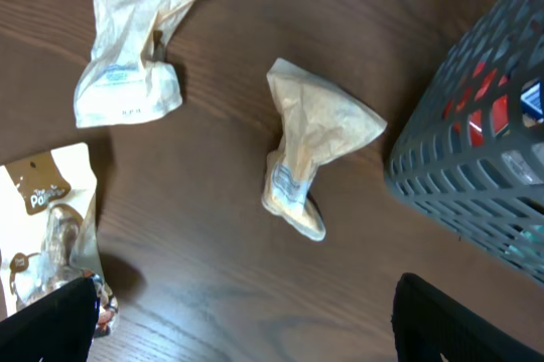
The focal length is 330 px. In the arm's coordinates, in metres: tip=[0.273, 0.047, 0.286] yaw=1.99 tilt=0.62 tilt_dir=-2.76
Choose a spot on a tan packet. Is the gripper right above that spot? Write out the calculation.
Tan packet: at (330, 125)
Going straight down, the gripper lands at: (216, 251)
Gap right in the image ≈ 0.130 m
Gap up in the image ≈ 0.145 m
Image right, in the arm's axes = (cos(yaw), sin(yaw)) = (cos(1.99), sin(1.99)) = (-0.407, 0.913)
Image up, in the arm's axes = (-sin(yaw), cos(yaw)) = (-0.913, -0.407)
Move = gap right × image right + gap up × image up = 0.130 × (-0.407, 0.913) + 0.145 × (-0.913, -0.407) = (-0.185, 0.060) m
New position = tip + move = (0.273, 0.047) + (-0.185, 0.060) = (0.088, 0.107) m
Length of the move = √((-0.185)² + 0.060²) = 0.194 m
Lined up (within 0.02 m)? 0.194 ≥ 0.02, so no
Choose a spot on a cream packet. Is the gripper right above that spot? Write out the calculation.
Cream packet: at (127, 91)
Going straight down, the gripper lands at: (216, 251)
Gap right in the image ≈ -0.101 m
Gap up in the image ≈ 0.177 m
Image right, in the arm's axes = (cos(yaw), sin(yaw)) = (cos(1.99), sin(1.99)) = (-0.407, 0.913)
Image up, in the arm's axes = (-sin(yaw), cos(yaw)) = (-0.913, -0.407)
Move = gap right × image right + gap up × image up = -0.101 × (-0.407, 0.913) + 0.177 × (-0.913, -0.407) = (-0.120, -0.164) m
New position = tip + move = (0.273, 0.047) + (-0.120, -0.164) = (0.153, -0.117) m
Length of the move = √((-0.120)² + (-0.164)²) = 0.203 m
Lined up (within 0.02 m)? 0.203 ≥ 0.02, so no
